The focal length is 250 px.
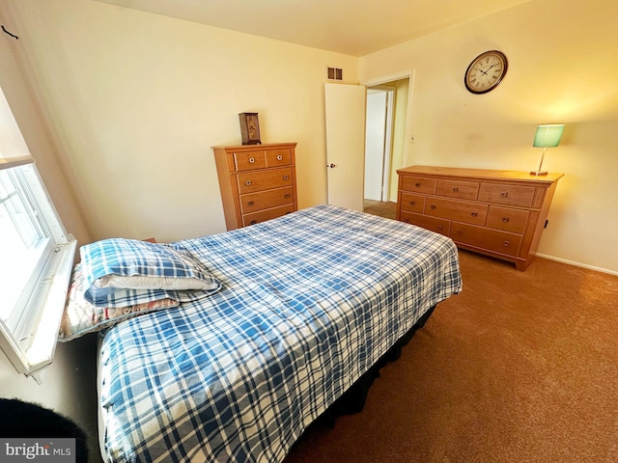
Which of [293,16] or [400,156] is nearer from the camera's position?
[293,16]

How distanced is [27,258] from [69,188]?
1.23 metres

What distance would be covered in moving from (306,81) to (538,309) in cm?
346

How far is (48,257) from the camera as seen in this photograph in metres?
1.34

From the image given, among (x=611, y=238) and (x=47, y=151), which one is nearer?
(x=47, y=151)

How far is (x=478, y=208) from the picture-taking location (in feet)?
8.47

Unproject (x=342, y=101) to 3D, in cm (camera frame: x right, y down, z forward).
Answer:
(48, -187, 358)

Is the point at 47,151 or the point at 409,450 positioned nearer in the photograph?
the point at 409,450

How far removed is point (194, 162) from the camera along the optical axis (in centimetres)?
271

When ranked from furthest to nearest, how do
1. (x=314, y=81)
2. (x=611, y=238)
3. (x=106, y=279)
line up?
(x=314, y=81) → (x=611, y=238) → (x=106, y=279)

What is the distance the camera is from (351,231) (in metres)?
1.81

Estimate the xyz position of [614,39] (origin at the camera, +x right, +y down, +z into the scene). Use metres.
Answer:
(2.44, -1.54, 1.99)

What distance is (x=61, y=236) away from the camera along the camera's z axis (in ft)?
5.21

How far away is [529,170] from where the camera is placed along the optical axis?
260 cm

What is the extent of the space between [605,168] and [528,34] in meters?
1.42

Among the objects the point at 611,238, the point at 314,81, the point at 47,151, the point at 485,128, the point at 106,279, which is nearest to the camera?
the point at 106,279

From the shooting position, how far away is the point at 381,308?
1.16 meters

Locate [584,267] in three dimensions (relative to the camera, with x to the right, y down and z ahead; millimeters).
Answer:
(2739, 360, 2469)

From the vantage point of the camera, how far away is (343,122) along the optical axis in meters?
3.68

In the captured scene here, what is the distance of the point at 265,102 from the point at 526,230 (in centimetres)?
309

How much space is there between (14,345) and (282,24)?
310cm

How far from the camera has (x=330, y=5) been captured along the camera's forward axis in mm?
2188

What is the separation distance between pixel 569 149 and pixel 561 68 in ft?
2.37
